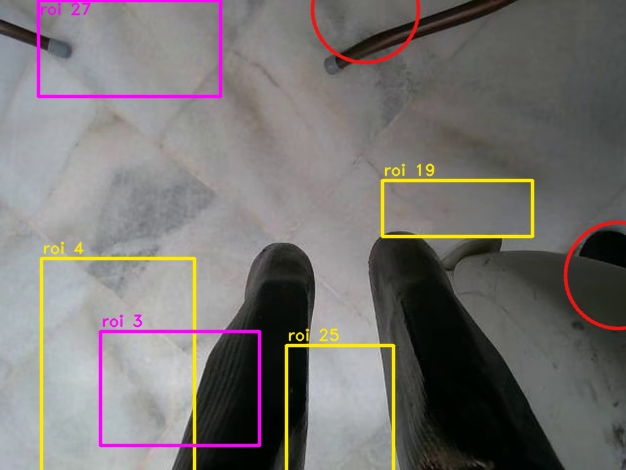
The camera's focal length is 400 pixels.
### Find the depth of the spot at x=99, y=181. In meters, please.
0.698 meters

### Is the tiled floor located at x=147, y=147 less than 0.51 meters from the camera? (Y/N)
N

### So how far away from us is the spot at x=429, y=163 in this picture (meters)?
0.630 meters

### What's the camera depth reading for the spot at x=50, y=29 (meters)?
0.690 meters

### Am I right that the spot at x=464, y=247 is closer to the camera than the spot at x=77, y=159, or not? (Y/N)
Y

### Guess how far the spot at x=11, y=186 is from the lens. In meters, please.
0.721 meters

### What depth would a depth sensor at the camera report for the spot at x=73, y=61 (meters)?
0.690 meters

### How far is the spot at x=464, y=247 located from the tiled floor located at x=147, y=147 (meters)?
0.592 meters

